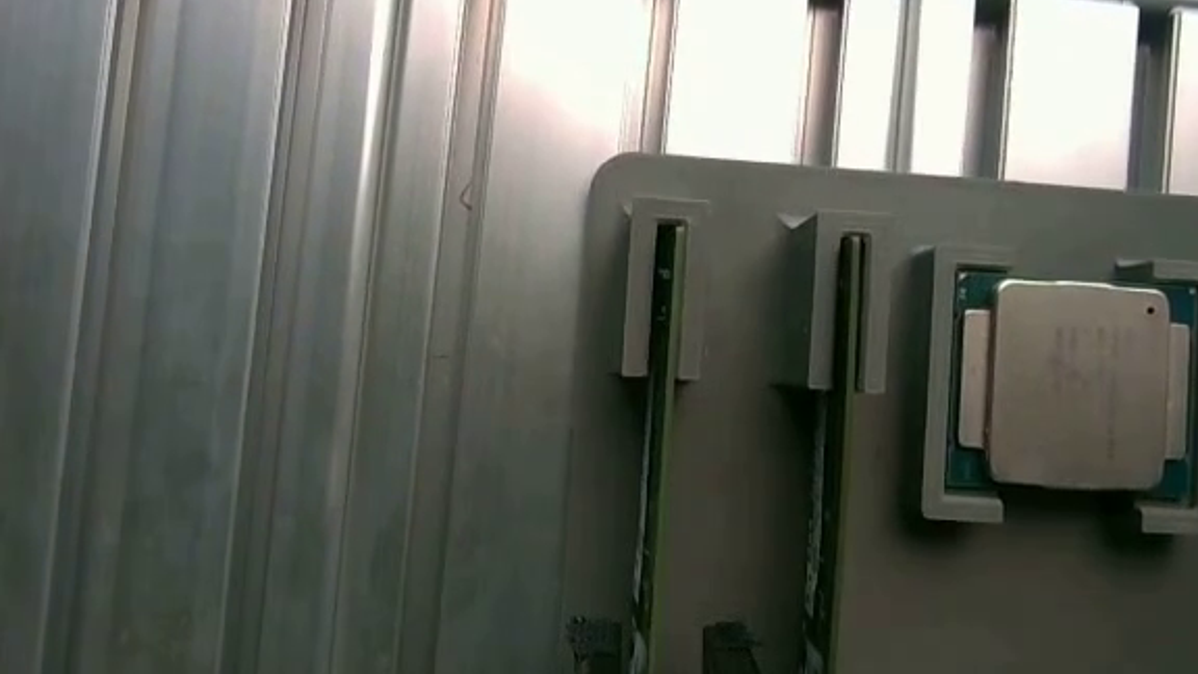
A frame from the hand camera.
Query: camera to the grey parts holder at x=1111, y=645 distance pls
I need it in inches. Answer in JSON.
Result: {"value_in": 7.1}
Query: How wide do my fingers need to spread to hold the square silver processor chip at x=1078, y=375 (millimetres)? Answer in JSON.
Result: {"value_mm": 38}
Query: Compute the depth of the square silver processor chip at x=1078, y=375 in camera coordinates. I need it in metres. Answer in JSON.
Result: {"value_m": 0.168}
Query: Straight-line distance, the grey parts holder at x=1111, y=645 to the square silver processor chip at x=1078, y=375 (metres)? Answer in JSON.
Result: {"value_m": 0.064}
